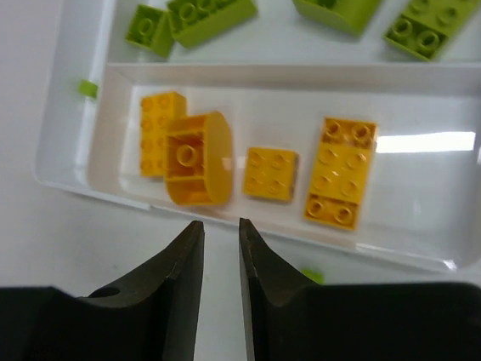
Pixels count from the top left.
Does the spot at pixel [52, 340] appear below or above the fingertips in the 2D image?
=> below
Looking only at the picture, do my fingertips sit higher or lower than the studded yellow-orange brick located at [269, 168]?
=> lower
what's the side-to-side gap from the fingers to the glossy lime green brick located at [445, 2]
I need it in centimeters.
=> right: 12.0 centimeters
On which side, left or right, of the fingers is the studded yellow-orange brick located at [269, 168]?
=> right
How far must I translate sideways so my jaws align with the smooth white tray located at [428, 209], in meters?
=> right: 0.119 meters
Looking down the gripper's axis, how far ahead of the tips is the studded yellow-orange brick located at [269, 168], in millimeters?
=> 64 millimeters
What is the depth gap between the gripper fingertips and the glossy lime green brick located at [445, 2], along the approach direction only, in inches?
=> 4.2 inches
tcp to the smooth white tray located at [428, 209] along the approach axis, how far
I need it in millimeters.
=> 31 millimeters
